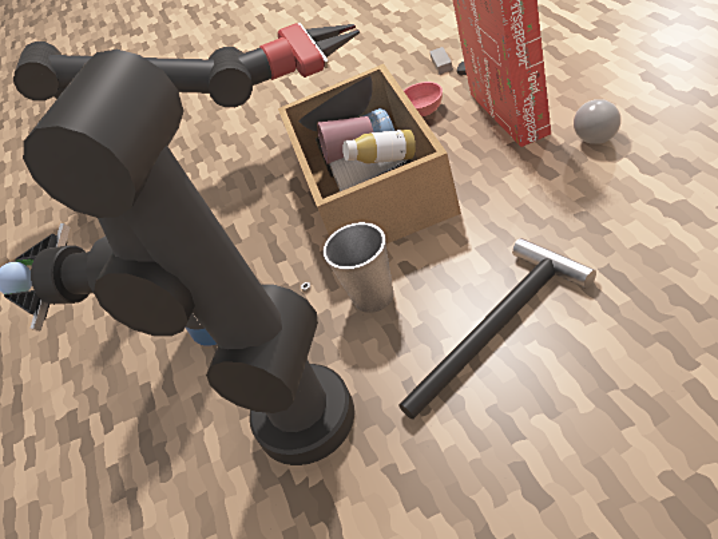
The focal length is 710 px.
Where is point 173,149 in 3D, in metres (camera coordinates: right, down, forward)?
(-0.396, -0.257, 1.483)

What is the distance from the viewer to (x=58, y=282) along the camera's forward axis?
765 mm

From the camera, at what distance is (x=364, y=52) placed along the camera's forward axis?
1.532m

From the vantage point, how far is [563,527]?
76.0cm

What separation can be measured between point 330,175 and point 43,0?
180.3 centimetres

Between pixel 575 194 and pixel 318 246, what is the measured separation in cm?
39.2

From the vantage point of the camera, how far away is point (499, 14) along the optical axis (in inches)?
40.35

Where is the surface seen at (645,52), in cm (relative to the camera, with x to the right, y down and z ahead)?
(48.3, -36.9, 126.4)

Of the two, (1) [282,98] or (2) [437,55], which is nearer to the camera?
(2) [437,55]

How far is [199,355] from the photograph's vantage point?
1055 millimetres

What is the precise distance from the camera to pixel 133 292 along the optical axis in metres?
0.685

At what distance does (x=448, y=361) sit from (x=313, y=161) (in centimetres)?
54.8

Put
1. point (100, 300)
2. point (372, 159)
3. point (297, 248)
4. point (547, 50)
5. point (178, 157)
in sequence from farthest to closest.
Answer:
point (178, 157)
point (547, 50)
point (297, 248)
point (372, 159)
point (100, 300)

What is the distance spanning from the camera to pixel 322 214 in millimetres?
1040

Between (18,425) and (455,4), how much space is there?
0.968 metres

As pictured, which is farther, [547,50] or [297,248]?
[547,50]

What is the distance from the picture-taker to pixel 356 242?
3.335ft
